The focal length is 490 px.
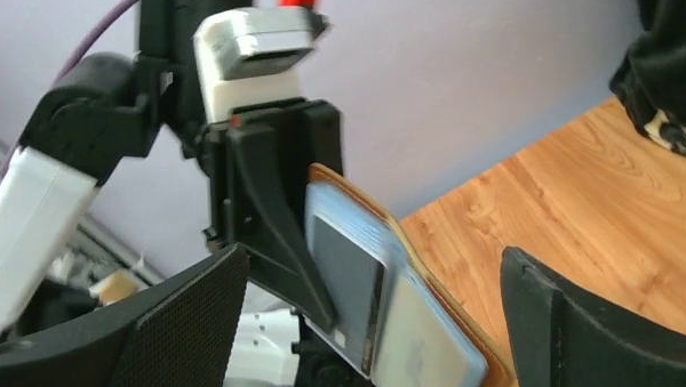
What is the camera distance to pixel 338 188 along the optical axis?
0.874ft

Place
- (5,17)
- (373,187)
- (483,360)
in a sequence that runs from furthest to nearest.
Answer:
(373,187) → (5,17) → (483,360)

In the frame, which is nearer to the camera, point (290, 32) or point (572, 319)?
point (572, 319)

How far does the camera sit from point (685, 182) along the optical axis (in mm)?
554

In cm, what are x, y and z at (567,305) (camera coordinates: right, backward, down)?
(4.4, -9.3, 2.2)

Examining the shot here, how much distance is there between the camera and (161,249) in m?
0.802

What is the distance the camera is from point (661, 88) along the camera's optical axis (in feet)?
1.803

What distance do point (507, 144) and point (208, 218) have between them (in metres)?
0.492

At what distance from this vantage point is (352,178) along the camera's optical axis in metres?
0.789

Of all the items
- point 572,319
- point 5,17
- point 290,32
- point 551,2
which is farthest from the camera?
point 551,2

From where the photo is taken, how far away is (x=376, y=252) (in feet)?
0.769

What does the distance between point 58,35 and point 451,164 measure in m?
0.564

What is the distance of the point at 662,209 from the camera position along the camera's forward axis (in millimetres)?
546

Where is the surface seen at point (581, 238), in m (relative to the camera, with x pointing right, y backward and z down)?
(0.296, -0.583, 0.055)

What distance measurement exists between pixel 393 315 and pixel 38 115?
266mm

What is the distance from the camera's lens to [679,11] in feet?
1.626

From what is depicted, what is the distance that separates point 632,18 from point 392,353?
0.708 metres

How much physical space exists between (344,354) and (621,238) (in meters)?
0.424

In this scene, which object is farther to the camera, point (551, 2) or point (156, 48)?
point (551, 2)

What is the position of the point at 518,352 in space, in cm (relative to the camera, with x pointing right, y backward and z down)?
(4.6, -12.4, 4.1)

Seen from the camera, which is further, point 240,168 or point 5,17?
point 5,17

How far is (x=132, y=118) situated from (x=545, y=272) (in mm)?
297

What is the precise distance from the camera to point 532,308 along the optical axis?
4.45 inches
